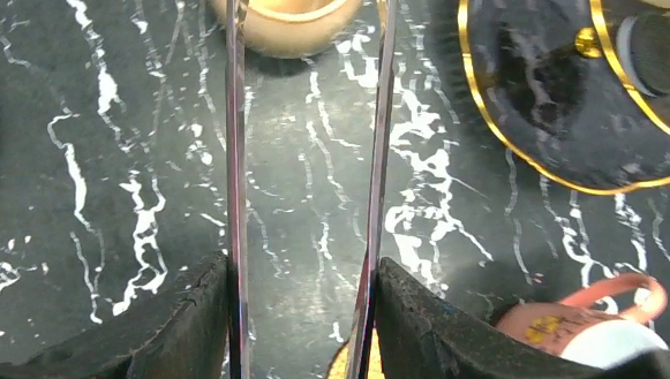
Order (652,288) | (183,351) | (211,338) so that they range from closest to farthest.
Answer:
(183,351), (211,338), (652,288)

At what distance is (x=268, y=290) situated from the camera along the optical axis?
0.37 metres

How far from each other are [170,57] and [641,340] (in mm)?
359

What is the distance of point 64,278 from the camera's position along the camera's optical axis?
34.4cm

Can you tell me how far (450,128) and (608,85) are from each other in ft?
0.45

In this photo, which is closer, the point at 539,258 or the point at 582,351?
the point at 582,351

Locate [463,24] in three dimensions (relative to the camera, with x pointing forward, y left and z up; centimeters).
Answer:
(35.3, -8.8, 11.4)

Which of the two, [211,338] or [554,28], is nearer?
[211,338]

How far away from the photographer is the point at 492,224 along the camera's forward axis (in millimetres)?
397

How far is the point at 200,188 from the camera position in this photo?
1.178 ft

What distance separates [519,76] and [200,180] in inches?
10.13

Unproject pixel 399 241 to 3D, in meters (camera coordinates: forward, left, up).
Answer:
(0.384, -0.049, -0.040)

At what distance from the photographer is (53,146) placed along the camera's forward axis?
0.34 m

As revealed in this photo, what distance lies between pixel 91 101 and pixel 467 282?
31.1cm

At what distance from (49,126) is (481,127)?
31.9 cm

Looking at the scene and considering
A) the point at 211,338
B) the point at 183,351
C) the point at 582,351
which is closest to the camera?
the point at 183,351

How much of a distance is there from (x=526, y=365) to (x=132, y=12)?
0.36 meters

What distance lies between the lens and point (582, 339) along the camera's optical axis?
29.9 cm

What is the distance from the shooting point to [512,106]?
397mm

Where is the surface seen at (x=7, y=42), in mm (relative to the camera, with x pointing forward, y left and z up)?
(335, 227, 103)

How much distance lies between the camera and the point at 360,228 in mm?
379

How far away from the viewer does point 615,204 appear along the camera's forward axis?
1.358ft

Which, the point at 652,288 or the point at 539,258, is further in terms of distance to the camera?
the point at 539,258
